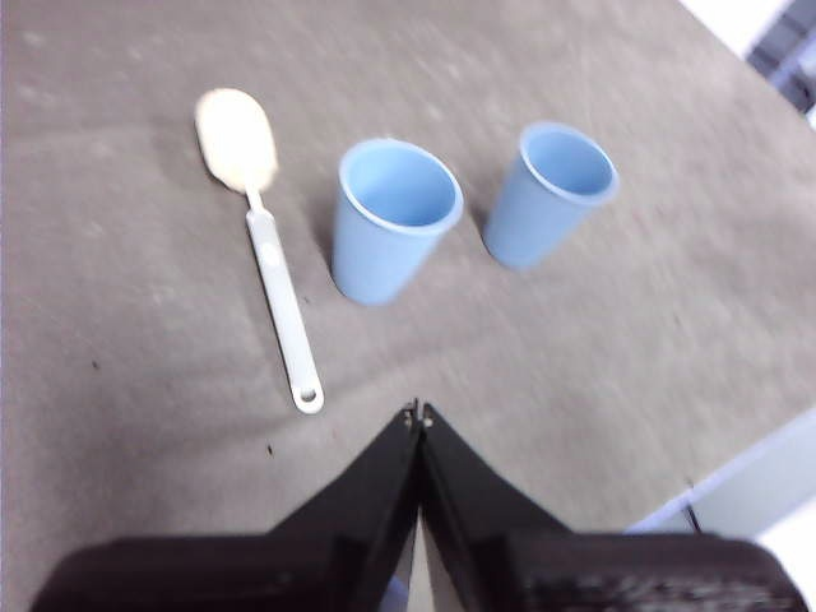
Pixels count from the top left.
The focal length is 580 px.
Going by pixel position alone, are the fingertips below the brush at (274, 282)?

Yes.

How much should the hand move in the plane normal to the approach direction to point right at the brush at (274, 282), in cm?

You'd move 10.5 centimeters to the left and 6.1 centimeters down.

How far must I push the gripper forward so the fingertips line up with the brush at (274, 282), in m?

Roughly 0.291 meters ahead of the tips.

